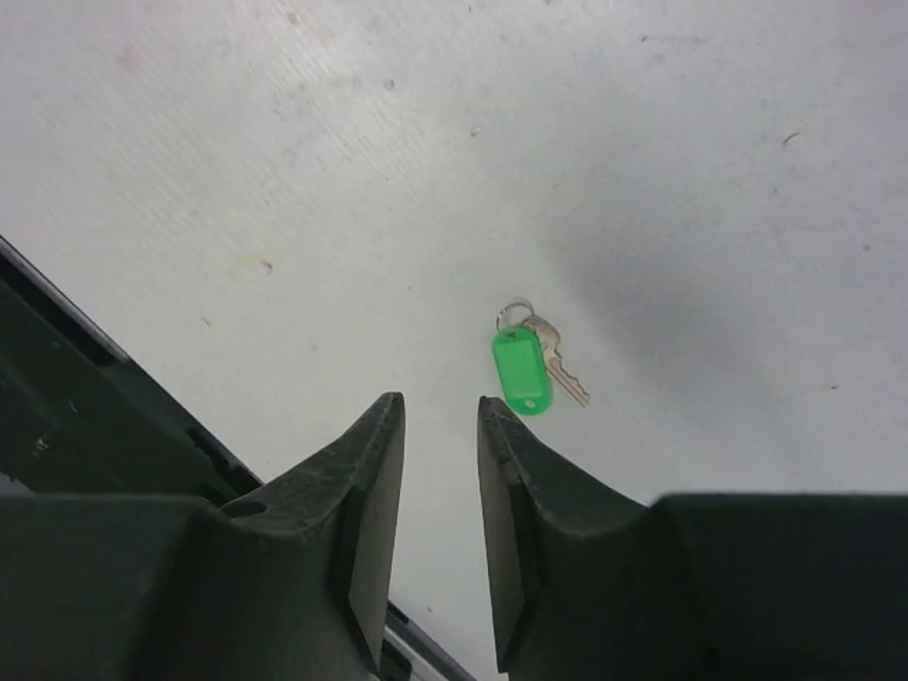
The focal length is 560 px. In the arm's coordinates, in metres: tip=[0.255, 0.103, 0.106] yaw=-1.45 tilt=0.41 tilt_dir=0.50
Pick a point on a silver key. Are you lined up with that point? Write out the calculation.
Silver key: at (546, 334)
Spot straight below the gripper: (483, 265)
Offset right in the image ~ 0.030 m
Offset up in the image ~ -0.031 m
Image right, in the arm's axes = (cos(yaw), sin(yaw)) = (cos(-1.45), sin(-1.45)) = (0.121, -0.993)
Image up, in the arm's axes = (-sin(yaw), cos(yaw)) = (0.993, 0.121)
Move = offset right * image right + offset up * image up = 0.030 * (0.121, -0.993) + (-0.031) * (0.993, 0.121) = (-0.027, -0.034) m
Target = tip + move = (0.255, 0.103) + (-0.027, -0.034) = (0.228, 0.069) m
Distance to move = sqrt((-0.027)**2 + (-0.034)**2) = 0.043 m
Lined up (within 0.02 m)? 0.043 >= 0.02, so no
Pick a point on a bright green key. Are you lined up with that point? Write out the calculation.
Bright green key: at (515, 346)
Spot straight below the gripper: (483, 265)
Offset right in the image ~ 0.017 m
Offset up in the image ~ -0.037 m
Image right, in the arm's axes = (cos(yaw), sin(yaw)) = (cos(-1.45), sin(-1.45)) = (0.121, -0.993)
Image up, in the arm's axes = (-sin(yaw), cos(yaw)) = (0.993, 0.121)
Move = offset right * image right + offset up * image up = 0.017 * (0.121, -0.993) + (-0.037) * (0.993, 0.121) = (-0.035, -0.021) m
Target = tip + move = (0.255, 0.103) + (-0.035, -0.021) = (0.220, 0.082) m
Distance to move = sqrt((-0.035)**2 + (-0.021)**2) = 0.041 m
Lined up (within 0.02 m)? 0.041 >= 0.02, so no
